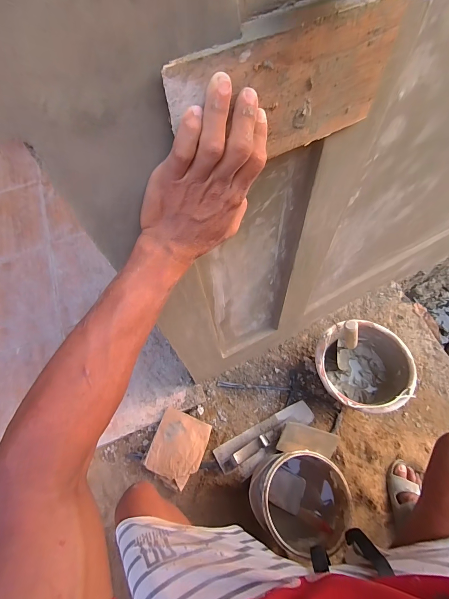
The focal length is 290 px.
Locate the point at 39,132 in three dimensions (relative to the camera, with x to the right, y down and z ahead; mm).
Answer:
(-121, -110, 191)

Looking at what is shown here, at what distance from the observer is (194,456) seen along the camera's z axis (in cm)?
75.5

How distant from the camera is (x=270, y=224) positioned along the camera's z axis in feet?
1.407

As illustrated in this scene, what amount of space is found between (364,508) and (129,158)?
91.1cm

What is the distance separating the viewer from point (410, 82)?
1.115 ft

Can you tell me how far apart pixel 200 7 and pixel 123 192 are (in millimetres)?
137

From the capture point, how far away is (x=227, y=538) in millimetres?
522

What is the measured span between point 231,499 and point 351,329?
0.510 m

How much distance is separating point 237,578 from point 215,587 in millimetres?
39

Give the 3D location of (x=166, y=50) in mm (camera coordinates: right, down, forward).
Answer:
(-37, -162, 188)

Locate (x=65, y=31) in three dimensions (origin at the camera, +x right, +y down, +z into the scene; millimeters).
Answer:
(-88, -148, 160)

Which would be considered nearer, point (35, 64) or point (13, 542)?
point (35, 64)

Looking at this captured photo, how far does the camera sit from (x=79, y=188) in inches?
9.15

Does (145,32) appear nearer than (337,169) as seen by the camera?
Yes

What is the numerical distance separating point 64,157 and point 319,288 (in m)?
0.648

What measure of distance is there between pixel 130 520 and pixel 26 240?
101.8cm

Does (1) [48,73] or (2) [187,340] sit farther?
(2) [187,340]

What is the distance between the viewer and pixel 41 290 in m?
1.010

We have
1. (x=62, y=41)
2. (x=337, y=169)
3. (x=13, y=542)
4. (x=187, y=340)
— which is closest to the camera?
(x=62, y=41)

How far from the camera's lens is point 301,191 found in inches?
15.51

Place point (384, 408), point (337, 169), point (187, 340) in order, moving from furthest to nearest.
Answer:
point (384, 408) → point (187, 340) → point (337, 169)

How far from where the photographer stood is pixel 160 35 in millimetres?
181

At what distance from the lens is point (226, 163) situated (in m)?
0.230
